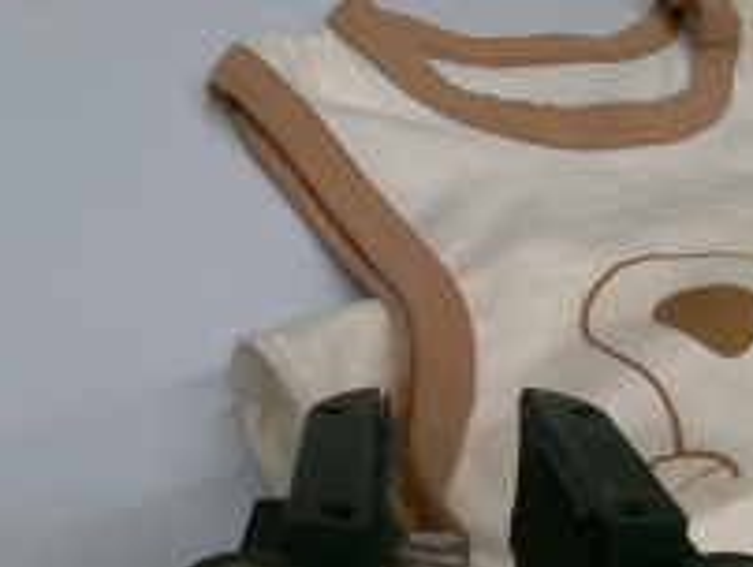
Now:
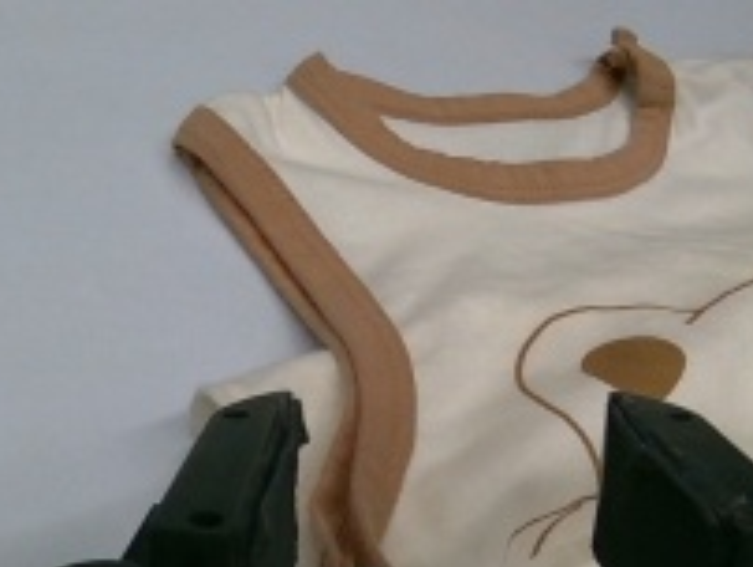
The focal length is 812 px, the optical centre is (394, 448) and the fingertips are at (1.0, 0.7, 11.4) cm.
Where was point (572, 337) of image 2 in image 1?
[642, 286]
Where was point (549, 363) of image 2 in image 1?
[618, 313]
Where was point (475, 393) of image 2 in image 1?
[538, 344]
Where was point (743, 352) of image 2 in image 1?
out of view
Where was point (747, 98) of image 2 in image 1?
out of view
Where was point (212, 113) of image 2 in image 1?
[250, 51]
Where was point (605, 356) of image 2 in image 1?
[679, 305]
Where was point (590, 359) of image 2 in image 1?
[663, 309]
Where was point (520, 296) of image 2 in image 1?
[582, 244]
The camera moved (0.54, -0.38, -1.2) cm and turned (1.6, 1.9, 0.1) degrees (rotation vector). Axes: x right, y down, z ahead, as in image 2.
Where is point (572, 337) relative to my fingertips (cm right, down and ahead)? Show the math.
Match in image 1: (642, 286)
Lens distortion: small
With the camera's turn undone = (642, 286) rotated by (-1.6, -1.9, -0.1) degrees = (611, 310)
Disparity in x = 611 - 572 = 39 px
Pixels from centre = 611 - 394 = 217 px
Depth = (focal length * move right - pixels from centre * move ahead) / disparity = (812 * 0.54 - 217 * (-1.2)) / 39 = (438.48 - (-260.4)) / 39 = 698.88 / 39 = 17.9 cm
Right of the camera = (x - centre x) * depth / focal length = (572 - 394) * 17.9 / 812 = 3.9 cm
Down from the camera = (y - centre y) * depth / focal length = (337 - 448) * 17.9 / 812 = -2.4 cm
Offset = (right, down, depth) - fingertips = (3.9, -2.4, 17.9) - (1.0, 0.7, 11.4) = (2.9, -3.1, 6.5) cm
Would closing now pinch that exact spot? no
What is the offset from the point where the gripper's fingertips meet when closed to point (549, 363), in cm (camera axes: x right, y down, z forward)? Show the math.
Match in image 1: (618, 313)
Lens distortion: small
With the camera's turn undone = (618, 313) rotated by (-1.6, -1.9, -0.1) degrees = (588, 337)
Disparity in x = 588 - 549 = 39 px
Pixels from centre = 588 - 394 = 194 px
Depth = (focal length * move right - pixels from centre * move ahead) / disparity = (812 * 0.54 - 194 * (-1.2)) / 39 = (438.48 - (-232.8)) / 39 = 671.28 / 39 = 17.2 cm
Right of the camera = (x - centre x) * depth / focal length = (549 - 394) * 17.2 / 812 = 3.3 cm
Down from the camera = (y - centre y) * depth / focal length = (363 - 448) * 17.2 / 812 = -1.8 cm
Offset = (right, down, depth) - fingertips = (3.3, -1.8, 17.2) - (1.0, 0.7, 11.4) = (2.3, -2.5, 5.8) cm
Would closing now pinch that exact spot? no
